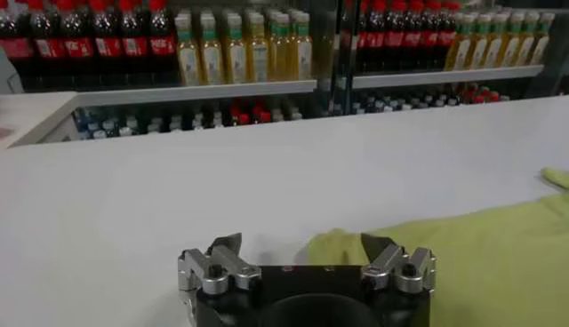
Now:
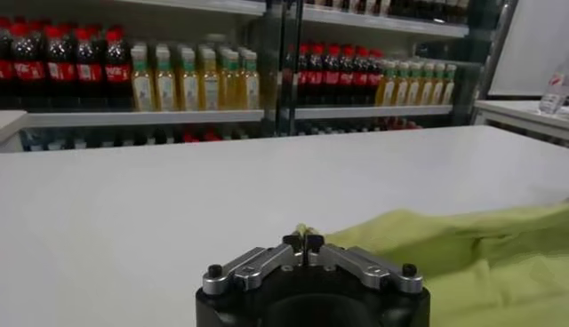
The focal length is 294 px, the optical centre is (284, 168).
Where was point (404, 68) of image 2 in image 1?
[485, 22]
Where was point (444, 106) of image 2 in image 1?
[533, 66]
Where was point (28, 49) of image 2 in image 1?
[76, 25]
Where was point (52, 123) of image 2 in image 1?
[104, 102]
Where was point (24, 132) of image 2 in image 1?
[82, 110]
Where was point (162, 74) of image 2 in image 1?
[207, 44]
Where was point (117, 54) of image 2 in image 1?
[161, 25]
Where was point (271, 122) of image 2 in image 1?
[325, 93]
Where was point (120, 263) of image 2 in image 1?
[172, 295]
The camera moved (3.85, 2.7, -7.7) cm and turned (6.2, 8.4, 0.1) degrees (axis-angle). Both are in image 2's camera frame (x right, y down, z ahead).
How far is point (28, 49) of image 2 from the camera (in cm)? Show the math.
In image 1: (76, 25)
Lens distortion: small
With the camera's turn undone = (76, 25) rotated by (-6.2, -8.4, -0.1) degrees = (16, 48)
Shift in x = 16 - 28 = -12 px
Pixels from centre = 16 - 284 = -268 px
Depth = (focal length * move right - pixels from centre * move ahead) / shift = (294 * 3.85 - (-268) * (-7.7)) / (-12) = (1131.9 - 2063.6) / (-12) = -931.7 / (-12) = 77.6 cm
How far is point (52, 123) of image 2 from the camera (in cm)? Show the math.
In image 1: (104, 102)
Lens distortion: small
With the camera's turn undone = (104, 102) rotated by (-6.2, -8.4, -0.1) degrees = (43, 130)
Shift in x = 43 - 52 = -9 px, too small to triangulate
Depth by eye ≈ 85.7 cm
